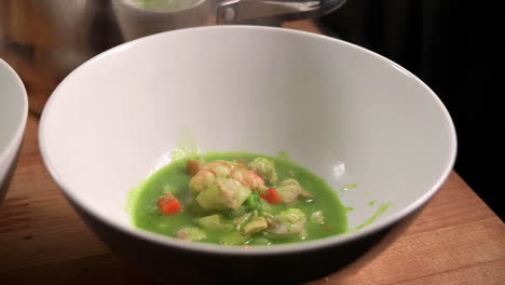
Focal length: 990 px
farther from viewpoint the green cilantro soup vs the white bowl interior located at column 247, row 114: The white bowl interior.
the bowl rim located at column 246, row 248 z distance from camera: 45.8 cm.
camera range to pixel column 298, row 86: 65.1 cm.
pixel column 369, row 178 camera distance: 61.0 cm.
